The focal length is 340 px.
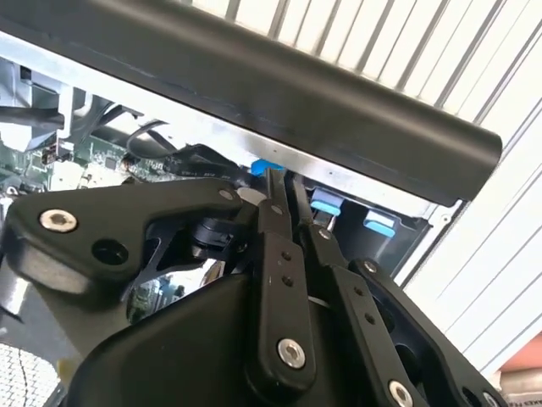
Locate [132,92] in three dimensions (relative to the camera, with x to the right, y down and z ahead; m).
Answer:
(-0.063, -0.050, 0.151)

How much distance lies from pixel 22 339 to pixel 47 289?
0.052 feet

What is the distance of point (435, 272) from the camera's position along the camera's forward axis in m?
0.384

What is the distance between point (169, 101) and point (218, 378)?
12.5 cm

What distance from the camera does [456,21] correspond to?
0.274 meters

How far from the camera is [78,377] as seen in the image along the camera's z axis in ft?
0.171

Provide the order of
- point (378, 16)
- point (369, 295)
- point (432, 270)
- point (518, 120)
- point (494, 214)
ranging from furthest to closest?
point (432, 270)
point (494, 214)
point (518, 120)
point (378, 16)
point (369, 295)

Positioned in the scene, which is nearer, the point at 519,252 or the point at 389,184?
the point at 389,184

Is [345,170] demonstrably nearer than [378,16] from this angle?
Yes

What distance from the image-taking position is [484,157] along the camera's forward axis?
5.91 inches

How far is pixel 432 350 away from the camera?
8.7 centimetres

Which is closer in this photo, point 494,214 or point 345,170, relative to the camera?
point 345,170

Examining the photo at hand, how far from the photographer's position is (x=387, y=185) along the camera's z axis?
0.522ft

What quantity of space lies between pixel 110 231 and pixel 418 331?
8.4cm

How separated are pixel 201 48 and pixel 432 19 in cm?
22.8

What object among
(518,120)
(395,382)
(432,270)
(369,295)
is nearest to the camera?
(395,382)

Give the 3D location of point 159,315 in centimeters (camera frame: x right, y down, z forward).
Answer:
(-2.2, 2.2, 6.7)

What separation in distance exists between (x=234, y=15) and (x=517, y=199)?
12.82 inches

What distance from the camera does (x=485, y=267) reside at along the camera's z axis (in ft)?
1.232

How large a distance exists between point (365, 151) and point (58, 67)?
143 millimetres

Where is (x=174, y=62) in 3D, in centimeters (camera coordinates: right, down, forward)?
(-4.1, -6.1, 14.3)

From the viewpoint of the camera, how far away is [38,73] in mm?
222

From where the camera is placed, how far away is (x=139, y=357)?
0.187ft
